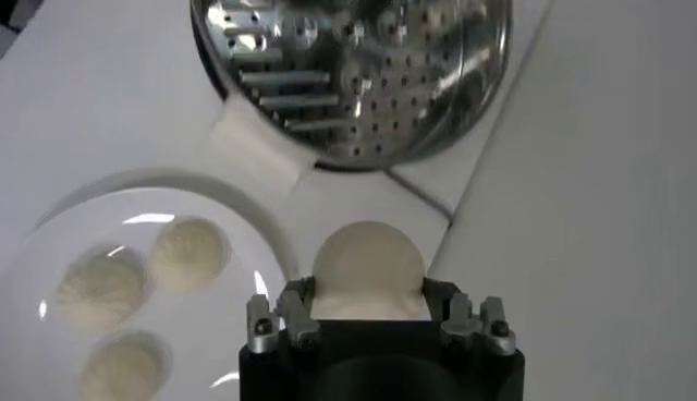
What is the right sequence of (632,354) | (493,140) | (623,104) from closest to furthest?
(493,140), (623,104), (632,354)

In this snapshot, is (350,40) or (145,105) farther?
(145,105)

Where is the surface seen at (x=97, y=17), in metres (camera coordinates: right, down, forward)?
(-0.307, -0.222, 0.426)

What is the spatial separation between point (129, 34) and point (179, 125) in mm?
123

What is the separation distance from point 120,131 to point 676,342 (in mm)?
1160

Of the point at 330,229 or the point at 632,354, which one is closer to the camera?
the point at 330,229

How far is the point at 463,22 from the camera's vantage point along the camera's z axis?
405 millimetres

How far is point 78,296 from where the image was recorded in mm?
418

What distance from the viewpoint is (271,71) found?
0.36 meters

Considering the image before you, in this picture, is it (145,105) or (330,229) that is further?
(330,229)

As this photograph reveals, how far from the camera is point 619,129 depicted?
0.69m

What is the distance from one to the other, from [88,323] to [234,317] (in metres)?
0.17

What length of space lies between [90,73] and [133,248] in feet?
0.71

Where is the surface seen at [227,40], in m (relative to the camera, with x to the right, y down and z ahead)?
(-0.121, -0.155, 0.342)

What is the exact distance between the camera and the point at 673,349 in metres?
0.80

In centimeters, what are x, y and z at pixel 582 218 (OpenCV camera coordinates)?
(44.3, 3.2, 68.3)

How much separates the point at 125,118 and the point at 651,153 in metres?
0.94

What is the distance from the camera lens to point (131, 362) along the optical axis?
1.440ft

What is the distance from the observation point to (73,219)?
0.40 m

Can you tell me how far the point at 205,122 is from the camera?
1.540ft

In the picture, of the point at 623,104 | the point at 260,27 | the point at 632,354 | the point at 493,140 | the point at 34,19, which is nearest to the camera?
the point at 260,27

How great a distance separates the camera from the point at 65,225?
1.311ft

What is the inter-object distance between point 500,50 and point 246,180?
347mm
